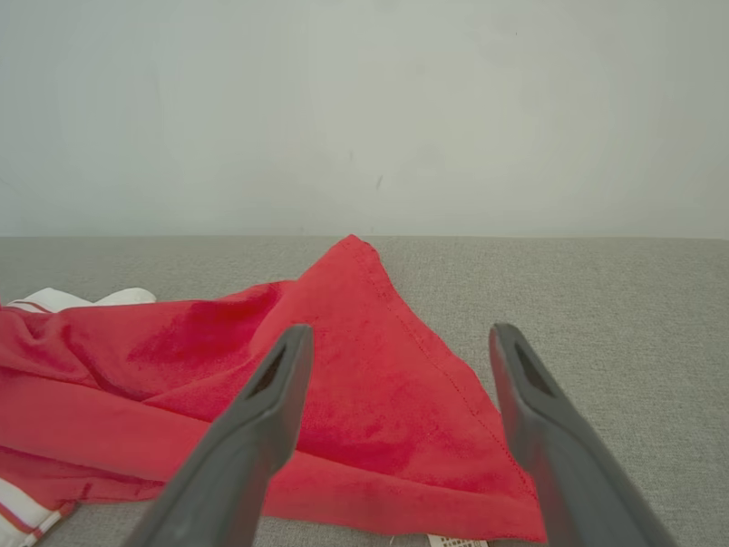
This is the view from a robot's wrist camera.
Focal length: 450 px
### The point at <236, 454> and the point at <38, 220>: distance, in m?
The Euclidean distance from the point at <236, 454> to the point at <38, 220> measures 0.795 metres.

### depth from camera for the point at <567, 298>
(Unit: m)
The distance from the camera to the point at <567, 298> is 0.322 metres.

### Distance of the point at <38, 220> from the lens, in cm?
Seen from the camera, the point at <38, 220> lies at a depth of 71.0 centimetres.

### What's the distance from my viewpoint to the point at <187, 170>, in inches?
From the lens, the point at <187, 170> is about 24.0 inches away.

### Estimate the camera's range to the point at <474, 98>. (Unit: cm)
The z-distance from the camera to the point at <474, 98> is 48.7 centimetres.

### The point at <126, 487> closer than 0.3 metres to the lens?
Yes

